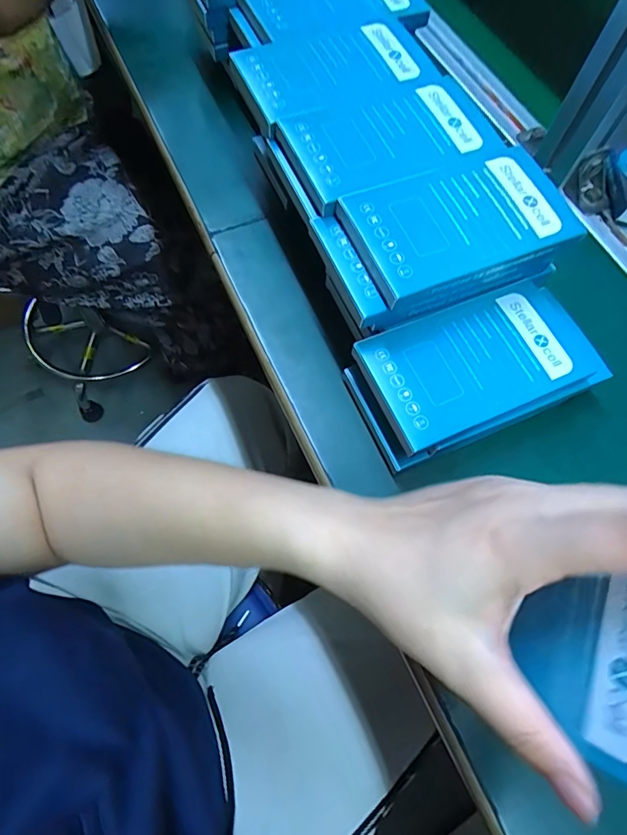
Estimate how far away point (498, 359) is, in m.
0.28
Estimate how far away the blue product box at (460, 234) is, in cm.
28.0
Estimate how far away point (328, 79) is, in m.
0.32
